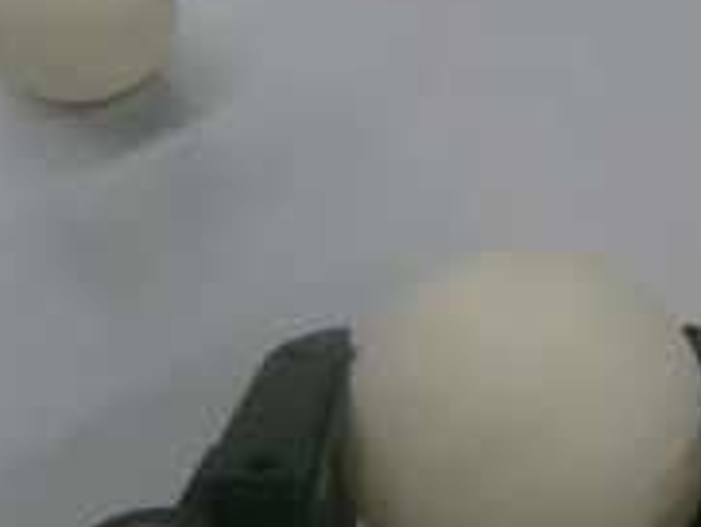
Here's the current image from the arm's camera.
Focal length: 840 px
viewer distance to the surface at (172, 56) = 19 cm
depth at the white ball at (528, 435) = 7 cm
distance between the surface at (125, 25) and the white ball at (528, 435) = 12 cm
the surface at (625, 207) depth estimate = 17 cm
